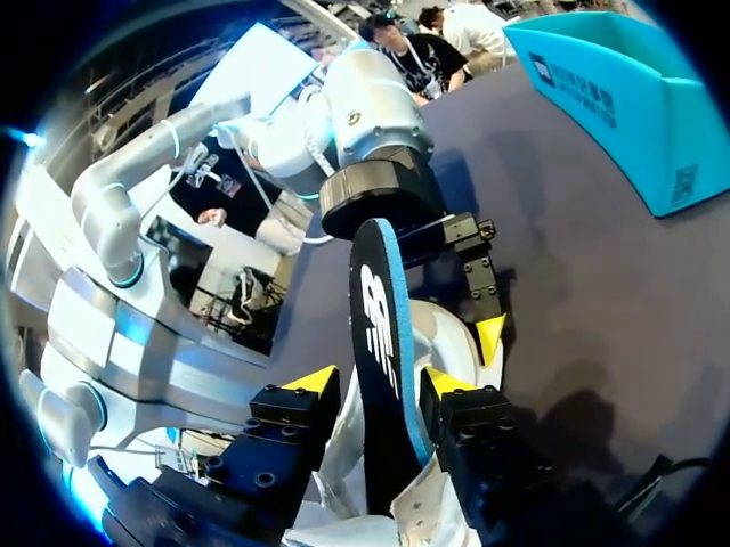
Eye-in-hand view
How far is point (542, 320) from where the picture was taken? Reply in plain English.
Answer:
Point (542, 320) sits 165 mm from the camera.
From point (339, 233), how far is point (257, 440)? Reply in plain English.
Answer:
Point (257, 440) lies at a distance from point (339, 233) of about 129 mm.
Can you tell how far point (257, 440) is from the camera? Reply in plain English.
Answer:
The picture puts point (257, 440) at a depth of 57 mm.
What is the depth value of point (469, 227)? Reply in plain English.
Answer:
From the lens, point (469, 227) is about 155 mm away.
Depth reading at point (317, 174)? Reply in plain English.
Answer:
The distance from the camera to point (317, 174) is 273 mm.
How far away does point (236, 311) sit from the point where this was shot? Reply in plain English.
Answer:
Along the camera's viewing axis, point (236, 311) is 1926 mm out.
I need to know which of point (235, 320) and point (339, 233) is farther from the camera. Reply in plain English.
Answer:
Of point (235, 320) and point (339, 233), the one with the larger depth is point (235, 320).
